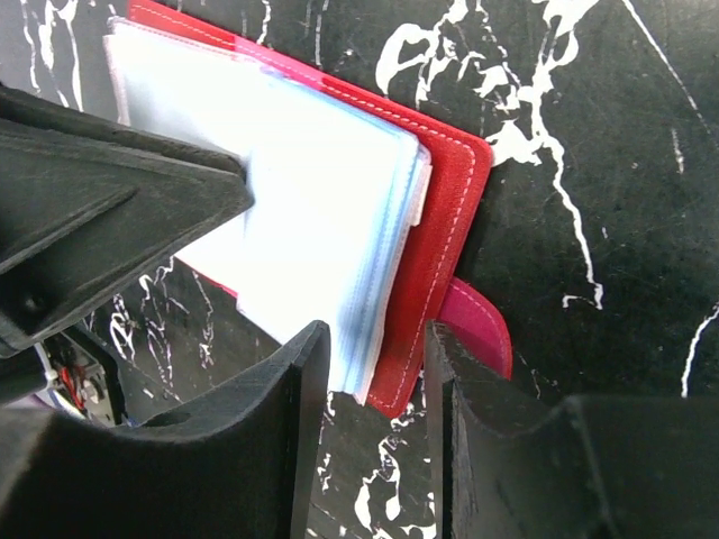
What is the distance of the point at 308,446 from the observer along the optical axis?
11.2 cm

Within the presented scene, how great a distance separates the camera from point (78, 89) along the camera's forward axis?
25.2 cm

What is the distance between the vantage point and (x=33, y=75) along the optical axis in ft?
0.91

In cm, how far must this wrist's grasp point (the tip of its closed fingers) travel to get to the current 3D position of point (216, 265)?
8.3

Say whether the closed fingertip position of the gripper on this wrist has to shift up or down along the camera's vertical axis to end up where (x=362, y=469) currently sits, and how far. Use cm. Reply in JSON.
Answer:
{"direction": "down", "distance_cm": 6.6}

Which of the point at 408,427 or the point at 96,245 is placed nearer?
the point at 96,245

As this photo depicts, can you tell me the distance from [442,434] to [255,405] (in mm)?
37

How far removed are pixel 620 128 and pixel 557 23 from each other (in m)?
0.03

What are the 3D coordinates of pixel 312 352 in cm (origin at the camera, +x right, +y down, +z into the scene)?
(-1.1, 2.0, 11.8)

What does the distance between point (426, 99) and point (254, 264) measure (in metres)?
0.09

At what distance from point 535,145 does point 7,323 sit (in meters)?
0.15

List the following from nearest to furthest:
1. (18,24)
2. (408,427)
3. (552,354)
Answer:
(552,354) → (408,427) → (18,24)

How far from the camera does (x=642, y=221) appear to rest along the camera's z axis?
0.351 ft

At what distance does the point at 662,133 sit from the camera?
0.10 meters

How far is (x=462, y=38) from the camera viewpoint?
4.74 inches

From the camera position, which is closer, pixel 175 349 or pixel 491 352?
pixel 491 352

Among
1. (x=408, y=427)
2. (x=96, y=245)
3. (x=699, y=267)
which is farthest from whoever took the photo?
(x=408, y=427)

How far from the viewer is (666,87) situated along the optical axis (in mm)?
96

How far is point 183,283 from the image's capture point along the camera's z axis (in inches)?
9.80

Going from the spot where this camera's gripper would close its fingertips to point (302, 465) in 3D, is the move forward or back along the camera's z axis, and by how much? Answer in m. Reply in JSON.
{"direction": "back", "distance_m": 0.044}

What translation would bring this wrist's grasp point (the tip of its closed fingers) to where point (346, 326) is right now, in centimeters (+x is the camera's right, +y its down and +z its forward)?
(-0.9, 0.0, 1.3)

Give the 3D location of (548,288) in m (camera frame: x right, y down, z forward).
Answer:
(0.051, 0.005, 0.127)

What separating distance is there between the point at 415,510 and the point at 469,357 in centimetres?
11.6

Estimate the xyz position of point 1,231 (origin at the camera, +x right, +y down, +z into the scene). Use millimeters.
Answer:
(-100, -11, 145)

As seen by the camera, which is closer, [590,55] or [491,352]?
[590,55]

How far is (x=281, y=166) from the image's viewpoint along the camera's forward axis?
15.9 centimetres

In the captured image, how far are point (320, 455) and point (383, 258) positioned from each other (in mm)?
120
